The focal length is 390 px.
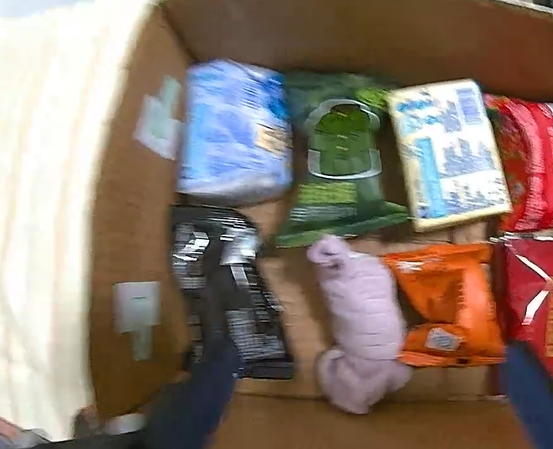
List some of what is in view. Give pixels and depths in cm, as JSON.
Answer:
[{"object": "black packet", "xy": [232, 300], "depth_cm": 24.2}, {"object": "pale blue pack", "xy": [235, 131], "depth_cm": 24.9}, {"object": "lilac cloth", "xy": [363, 325], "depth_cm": 21.6}, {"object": "cream-and-blue pack", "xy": [452, 153], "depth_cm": 21.5}, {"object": "green wipes pack", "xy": [340, 166], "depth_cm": 22.2}]

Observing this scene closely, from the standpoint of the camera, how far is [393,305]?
0.726 feet

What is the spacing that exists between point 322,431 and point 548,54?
0.272 m

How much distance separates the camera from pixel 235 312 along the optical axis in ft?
0.791

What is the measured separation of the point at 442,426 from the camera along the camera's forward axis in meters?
0.194

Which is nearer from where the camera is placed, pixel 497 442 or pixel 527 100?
pixel 497 442

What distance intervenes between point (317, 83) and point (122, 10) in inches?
9.20

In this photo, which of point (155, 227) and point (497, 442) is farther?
point (155, 227)

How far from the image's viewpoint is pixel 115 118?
196 mm

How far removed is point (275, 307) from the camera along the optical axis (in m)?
0.255

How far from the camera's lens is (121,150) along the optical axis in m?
0.205

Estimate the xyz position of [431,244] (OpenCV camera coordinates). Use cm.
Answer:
(10.7, 1.4, 25.4)

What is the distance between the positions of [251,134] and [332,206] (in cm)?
7.5

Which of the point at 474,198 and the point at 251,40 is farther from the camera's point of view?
the point at 251,40

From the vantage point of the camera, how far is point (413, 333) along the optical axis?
22.1 centimetres

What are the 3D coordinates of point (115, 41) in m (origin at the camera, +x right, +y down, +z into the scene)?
(-0.164, -0.172, 0.327)

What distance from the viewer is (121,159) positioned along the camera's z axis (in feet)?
0.678

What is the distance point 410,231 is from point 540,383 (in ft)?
0.620
